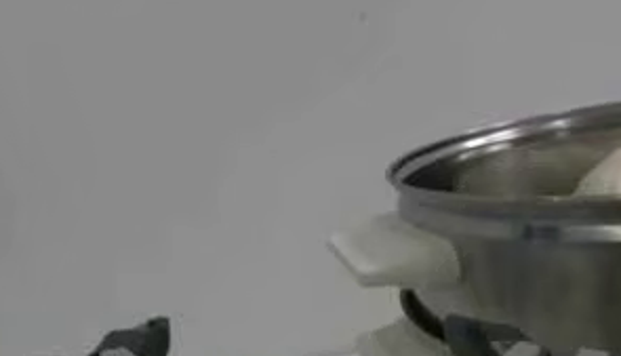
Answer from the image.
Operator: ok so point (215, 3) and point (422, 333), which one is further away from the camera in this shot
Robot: point (215, 3)
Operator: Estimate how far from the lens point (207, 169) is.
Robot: 65.1 centimeters
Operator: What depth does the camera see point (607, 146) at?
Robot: 49.8 centimeters
